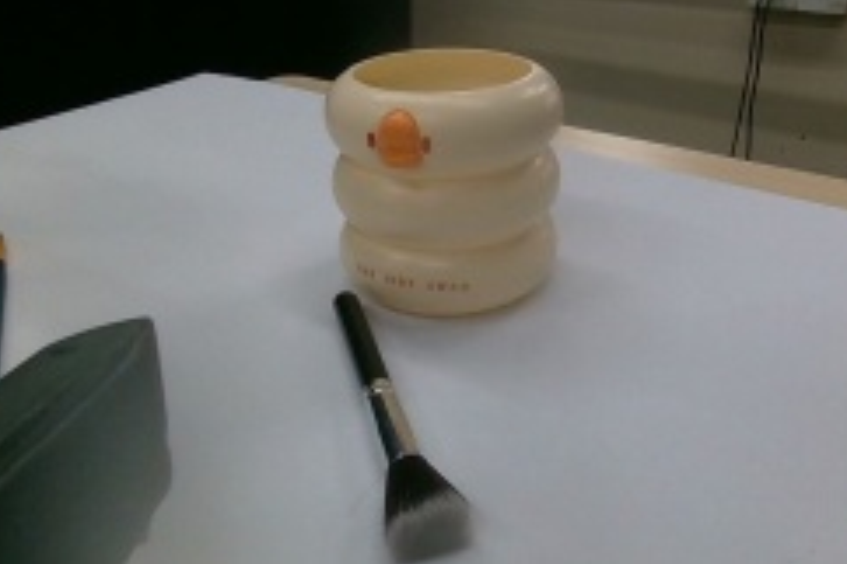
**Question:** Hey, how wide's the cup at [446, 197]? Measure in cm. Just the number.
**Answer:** 9.6

